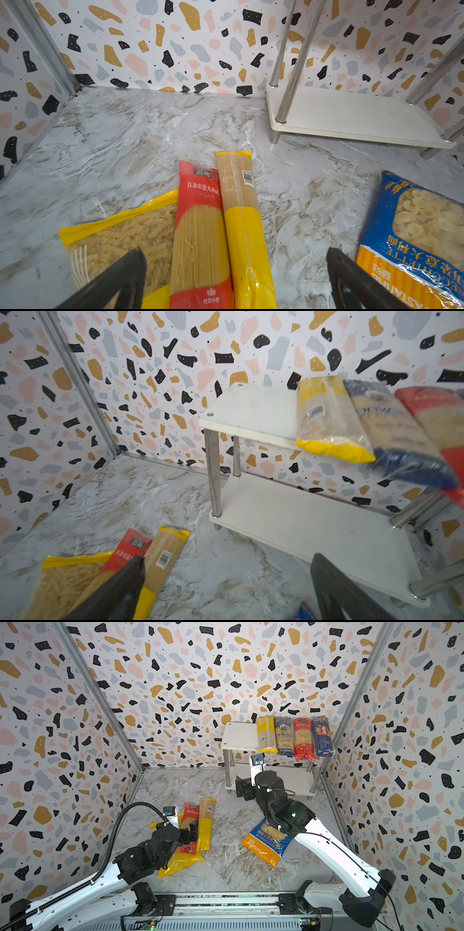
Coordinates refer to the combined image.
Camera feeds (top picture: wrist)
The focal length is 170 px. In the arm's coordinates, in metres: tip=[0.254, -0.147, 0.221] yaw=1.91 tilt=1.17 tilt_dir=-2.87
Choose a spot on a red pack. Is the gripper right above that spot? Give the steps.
Red pack: pixel (199, 227)
Spot straight below the gripper: (221, 295)
Offset right in the image ≈ -0.037 m
Offset up in the image ≈ 0.079 m
Image right, in the arm's axes = (cos(yaw), sin(yaw)) = (cos(1.91), sin(1.91)) = (-0.333, 0.943)
Image up, in the arm's axes = (-sin(yaw), cos(yaw)) = (-0.943, -0.333)
Move = offset right * image right + offset up * image up = -0.037 * (-0.333, 0.943) + 0.079 * (-0.943, -0.333) = (-0.062, -0.061) m
New position = tip + move = (0.254, -0.147) + (-0.062, -0.061) = (0.192, -0.208) m
Length of the move = sqrt((-0.062)^2 + (-0.061)^2) = 0.087 m
Lined up (within 0.02 m)? 0.087 >= 0.02, so no
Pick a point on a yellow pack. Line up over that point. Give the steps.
Yellow pack: pixel (243, 200)
Spot straight below the gripper: (221, 295)
Offset right in the image ≈ 0.032 m
Offset up in the image ≈ 0.128 m
Image right, in the arm's axes = (cos(yaw), sin(yaw)) = (cos(1.91), sin(1.91)) = (-0.333, 0.943)
Image up, in the arm's axes = (-sin(yaw), cos(yaw)) = (-0.943, -0.333)
Move = offset right * image right + offset up * image up = 0.032 * (-0.333, 0.943) + 0.128 * (-0.943, -0.333) = (-0.131, -0.012) m
New position = tip + move = (0.254, -0.147) + (-0.131, -0.012) = (0.123, -0.159) m
Length of the move = sqrt((-0.131)^2 + (-0.012)^2) = 0.132 m
Lined up already (within 0.02 m)? 0.132 >= 0.02, so no
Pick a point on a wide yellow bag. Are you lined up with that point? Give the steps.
Wide yellow bag: pixel (125, 235)
Spot straight below the gripper: (221, 295)
Offset right in the image ≈ -0.142 m
Offset up in the image ≈ 0.070 m
Image right, in the arm's axes = (cos(yaw), sin(yaw)) = (cos(1.91), sin(1.91)) = (-0.333, 0.943)
Image up, in the arm's axes = (-sin(yaw), cos(yaw)) = (-0.943, -0.333)
Move = offset right * image right + offset up * image up = -0.142 * (-0.333, 0.943) + 0.070 * (-0.943, -0.333) = (-0.019, -0.157) m
New position = tip + move = (0.254, -0.147) + (-0.019, -0.157) = (0.235, -0.304) m
Length of the move = sqrt((-0.019)^2 + (-0.157)^2) = 0.158 m
Lined up (within 0.02 m)? 0.158 >= 0.02, so no
